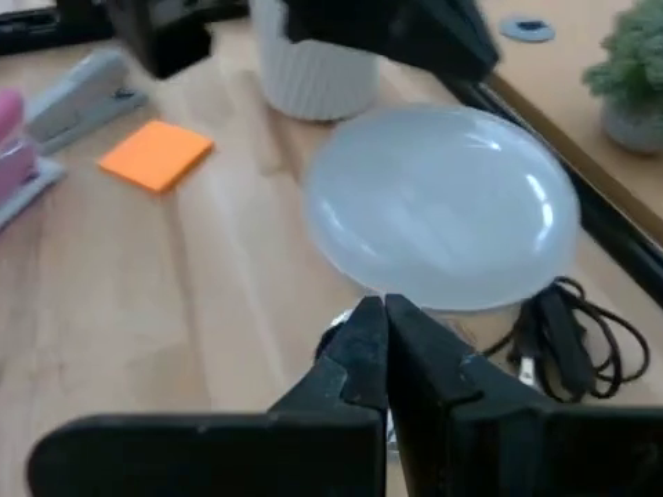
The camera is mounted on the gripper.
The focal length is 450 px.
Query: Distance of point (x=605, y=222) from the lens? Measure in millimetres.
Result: 338 mm
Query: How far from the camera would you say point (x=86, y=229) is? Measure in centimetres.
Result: 36.3 cm
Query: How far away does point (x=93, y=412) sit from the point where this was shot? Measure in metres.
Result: 0.270 m
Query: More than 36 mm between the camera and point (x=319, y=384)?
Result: yes
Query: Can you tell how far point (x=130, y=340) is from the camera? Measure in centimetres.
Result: 29.9 cm
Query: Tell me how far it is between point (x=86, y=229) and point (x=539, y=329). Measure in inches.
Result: 13.6 in
